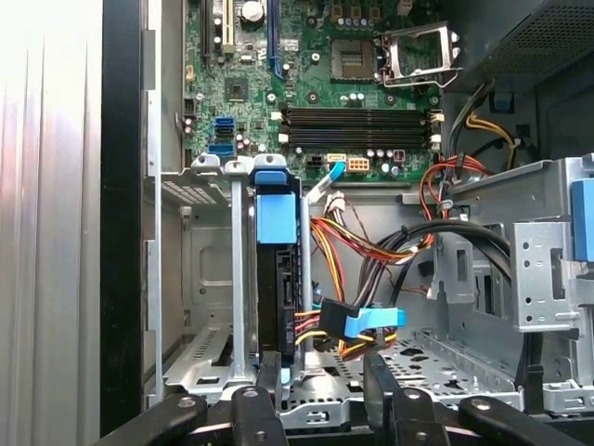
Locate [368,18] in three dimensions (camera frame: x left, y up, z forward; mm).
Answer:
(-70, 206, 358)

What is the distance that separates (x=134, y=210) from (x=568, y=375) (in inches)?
10.04

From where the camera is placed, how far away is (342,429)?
183 mm

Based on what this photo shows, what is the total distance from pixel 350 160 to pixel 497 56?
0.483 feet

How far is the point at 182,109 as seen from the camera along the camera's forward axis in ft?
1.085

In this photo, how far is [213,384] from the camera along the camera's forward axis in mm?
197

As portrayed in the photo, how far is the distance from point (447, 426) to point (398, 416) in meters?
0.018

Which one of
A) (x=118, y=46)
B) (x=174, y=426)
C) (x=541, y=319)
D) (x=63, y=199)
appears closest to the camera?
(x=174, y=426)

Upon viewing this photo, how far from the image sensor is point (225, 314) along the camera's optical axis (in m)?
0.346

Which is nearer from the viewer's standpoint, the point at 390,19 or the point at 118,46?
the point at 118,46

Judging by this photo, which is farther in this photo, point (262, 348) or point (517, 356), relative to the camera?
point (517, 356)

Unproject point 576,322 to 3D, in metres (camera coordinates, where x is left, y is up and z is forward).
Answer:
(-0.158, -0.054, 0.205)

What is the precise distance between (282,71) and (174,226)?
0.174 meters

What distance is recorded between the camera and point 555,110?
0.354 metres

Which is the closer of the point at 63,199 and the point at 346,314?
the point at 346,314

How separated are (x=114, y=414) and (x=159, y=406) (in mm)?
90

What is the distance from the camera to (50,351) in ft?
1.105

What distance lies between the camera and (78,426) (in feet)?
1.100

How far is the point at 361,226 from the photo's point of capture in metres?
0.358

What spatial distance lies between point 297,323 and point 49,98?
1.090 ft

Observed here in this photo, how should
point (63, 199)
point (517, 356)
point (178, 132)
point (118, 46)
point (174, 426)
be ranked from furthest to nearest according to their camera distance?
1. point (63, 199)
2. point (178, 132)
3. point (517, 356)
4. point (118, 46)
5. point (174, 426)

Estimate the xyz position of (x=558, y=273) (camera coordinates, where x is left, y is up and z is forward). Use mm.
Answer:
(-148, -26, 205)

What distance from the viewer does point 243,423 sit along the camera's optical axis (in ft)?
0.302
